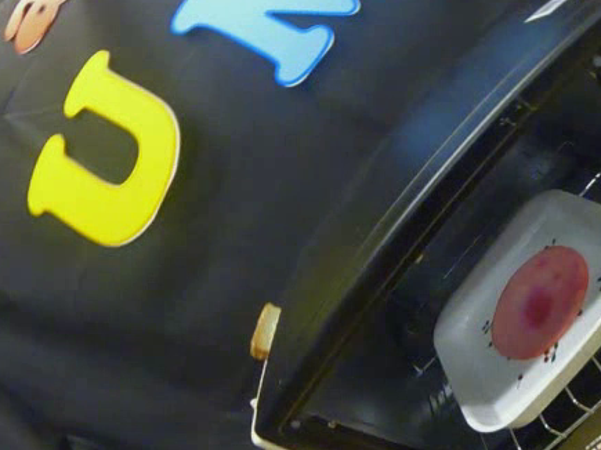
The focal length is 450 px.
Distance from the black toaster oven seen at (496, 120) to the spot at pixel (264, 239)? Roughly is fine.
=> 57 centimeters
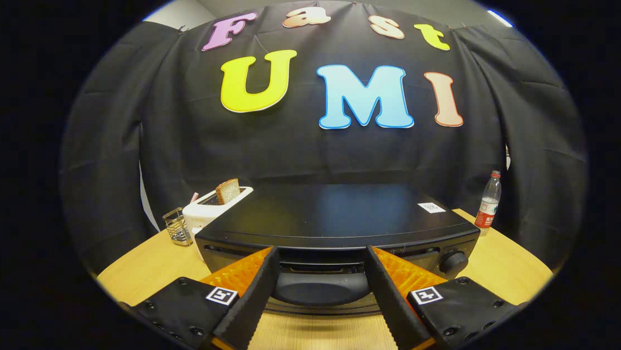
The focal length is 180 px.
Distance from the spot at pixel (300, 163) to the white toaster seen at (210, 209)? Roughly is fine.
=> 38 centimeters
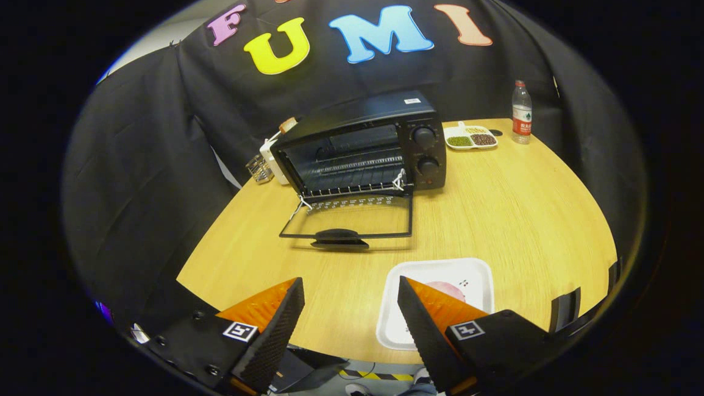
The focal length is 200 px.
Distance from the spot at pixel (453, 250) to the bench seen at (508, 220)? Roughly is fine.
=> 13 centimeters
